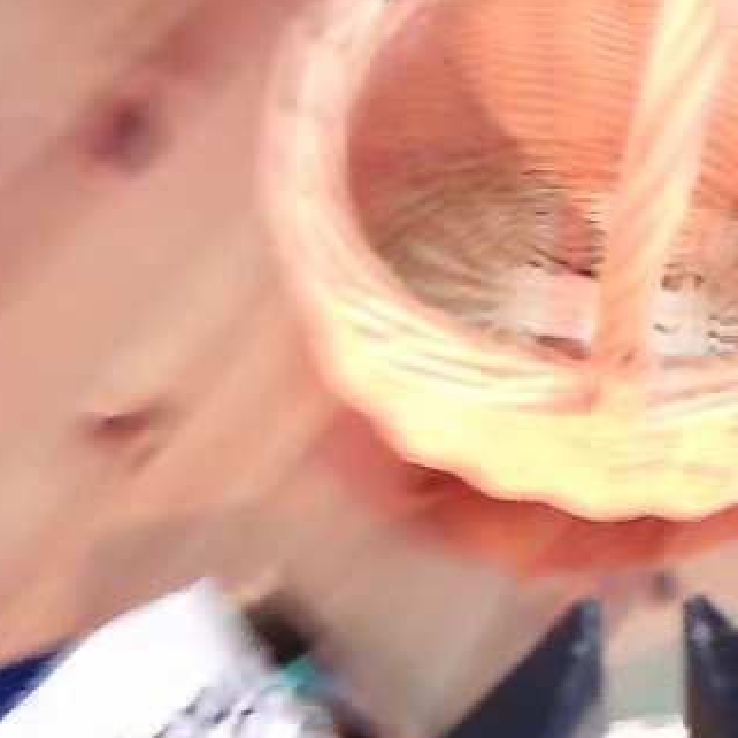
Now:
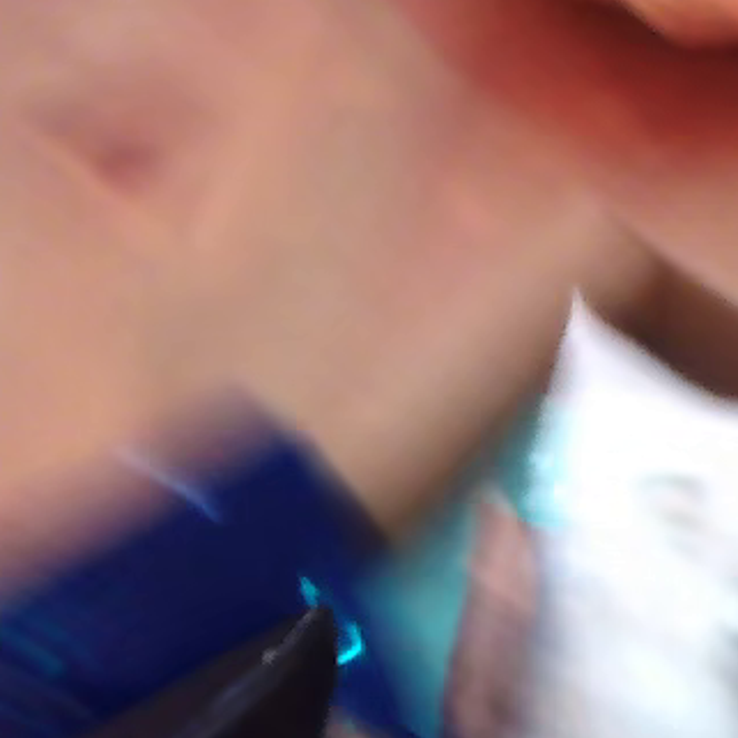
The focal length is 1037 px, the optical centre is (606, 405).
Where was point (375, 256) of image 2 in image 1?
[232, 540]
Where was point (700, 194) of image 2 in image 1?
[436, 555]
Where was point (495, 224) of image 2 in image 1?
[308, 540]
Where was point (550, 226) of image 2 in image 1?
[339, 550]
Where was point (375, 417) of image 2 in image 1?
hidden
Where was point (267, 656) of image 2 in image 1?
on the gripper
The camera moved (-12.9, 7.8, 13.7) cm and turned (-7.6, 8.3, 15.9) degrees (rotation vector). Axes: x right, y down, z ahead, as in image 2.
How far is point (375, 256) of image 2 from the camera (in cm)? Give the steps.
In image 1: (232, 540)
Lens distortion: small
With the camera's turn undone = (232, 540) rotated by (7.6, -8.3, -15.9) degrees = (97, 530)
Shift in x = 97 - 375 = -278 px
Pixels from centre = 97 - 606 = -509 px
Depth = (focal length * move right - pixels from centre * move ahead) / shift = (1037 * (-12.9) - (-509) * 13.7) / (-278) = (-13377.3 - (-6973.3)) / (-278) = -6404 / (-278) = 23.0 cm
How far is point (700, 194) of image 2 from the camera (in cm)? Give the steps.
In image 1: (436, 555)
Lens distortion: small
With the camera's turn undone = (436, 555) rotated by (7.6, -8.3, -15.9) degrees = (312, 483)
Shift in x = 312 - 700 = -388 px
Pixels from centre = 312 - 606 = -294 px
Depth = (focal length * move right - pixels from centre * move ahead) / shift = (1037 * (-12.9) - (-294) * 13.7) / (-388) = (-13377.3 - (-4027.8)) / (-388) = -9349.5 / (-388) = 24.1 cm
